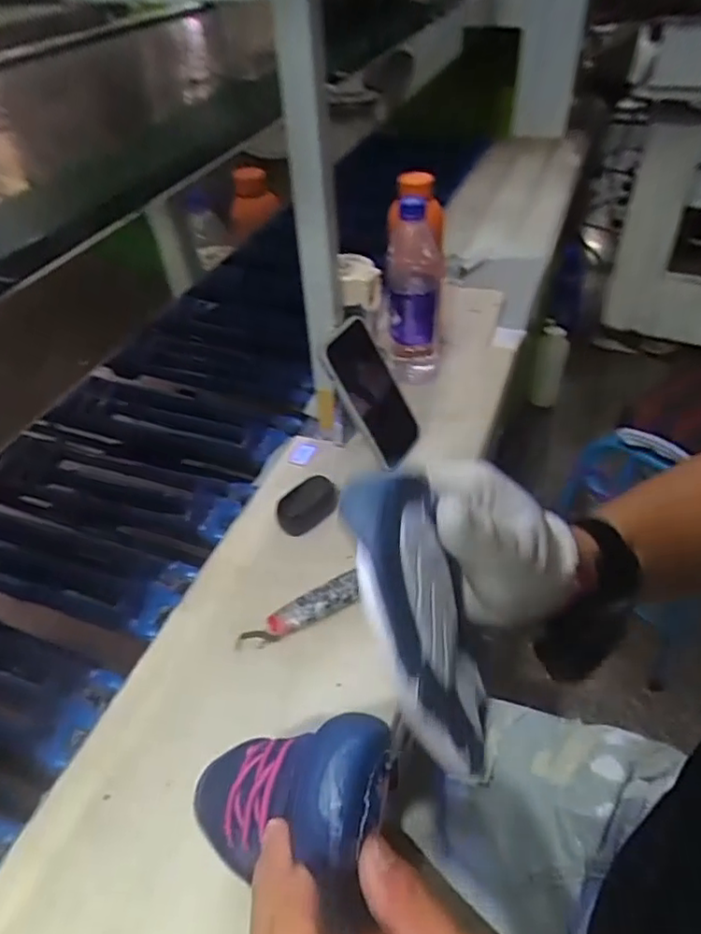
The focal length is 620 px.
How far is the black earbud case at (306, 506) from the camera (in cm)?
64.3
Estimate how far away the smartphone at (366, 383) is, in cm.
68.5
